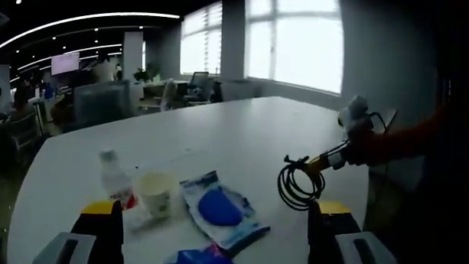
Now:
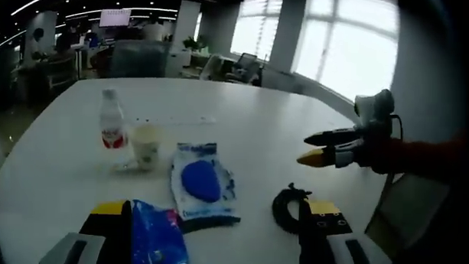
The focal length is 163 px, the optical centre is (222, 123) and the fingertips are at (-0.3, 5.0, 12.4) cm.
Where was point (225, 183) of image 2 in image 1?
[240, 203]
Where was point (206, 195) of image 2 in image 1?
[231, 220]
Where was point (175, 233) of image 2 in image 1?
[227, 262]
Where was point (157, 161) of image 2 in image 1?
[170, 206]
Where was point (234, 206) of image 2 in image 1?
[259, 219]
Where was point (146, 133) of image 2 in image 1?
[154, 183]
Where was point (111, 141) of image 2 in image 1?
[124, 203]
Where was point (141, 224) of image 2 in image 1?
out of view
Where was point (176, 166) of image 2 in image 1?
[190, 204]
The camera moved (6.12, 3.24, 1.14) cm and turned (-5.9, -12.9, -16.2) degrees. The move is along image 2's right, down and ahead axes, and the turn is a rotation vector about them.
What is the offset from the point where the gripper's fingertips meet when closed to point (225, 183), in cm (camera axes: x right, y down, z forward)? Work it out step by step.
In image 1: (240, 203)
Lens distortion: small
Without the rotation = (240, 203) rotated by (5.9, 12.9, 16.2) degrees = (255, 193)
Shift in x = 255 - 225 = 30 px
Pixels from centre = 255 - 222 = 33 px
Depth = (focal length * move right - pixels from centre * move ahead) / shift = (163 * 6.12 - 33 * 1.14) / 30 = (997.56 - 37.62) / 30 = 959.94 / 30 = 32.0 cm
Right of the camera: about 0.5 cm
Down from the camera: about 12.4 cm
From the fingertips = (right, down, depth) - fingertips = (0.5, 12.4, 32.0) - (-0.3, 5.0, 12.4) = (0.8, 7.4, 19.6) cm
Would the fingertips close on that exact spot? no
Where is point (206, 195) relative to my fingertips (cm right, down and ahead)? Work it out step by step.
In image 1: (231, 220)
Lens distortion: large, but it has little effect on this depth
Without the rotation = (231, 220) rotated by (5.9, 12.9, 16.2) degrees = (242, 204)
Shift in x = 242 - 206 = 36 px
Pixels from centre = 242 - 222 = 20 px
Depth = (focal length * move right - pixels from centre * move ahead) / shift = (163 * 6.12 - 20 * 1.14) / 36 = (997.56 - 22.8) / 36 = 974.76 / 36 = 27.1 cm
Right of the camera: about -2.9 cm
Down from the camera: about 13.0 cm
From the fingertips = (right, down, depth) - fingertips = (-2.9, 13.0, 27.1) - (-0.3, 5.0, 12.4) = (-2.6, 8.0, 14.7) cm
Would the fingertips close on that exact spot? no
